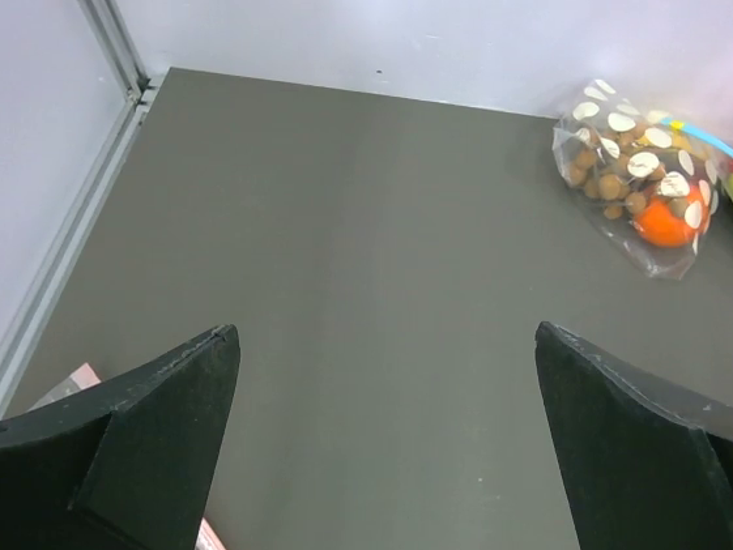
Which one is closer up, the spot at [51, 507] or the spot at [391, 180]?
A: the spot at [391, 180] B: the spot at [51, 507]
B: the spot at [51, 507]
I want to know how far the spot at [144, 42] is from the camera.
A: 68.7 cm B: 41.4 cm
A: 68.7 cm
Tell me which of the spot at [457, 295] and the spot at [711, 405] is more distant from the lens.
A: the spot at [457, 295] B: the spot at [711, 405]
A: the spot at [457, 295]
How far from the spot at [711, 405] is the spot at [390, 85]?
A: 31.6 cm B: 66.4 cm
B: 66.4 cm
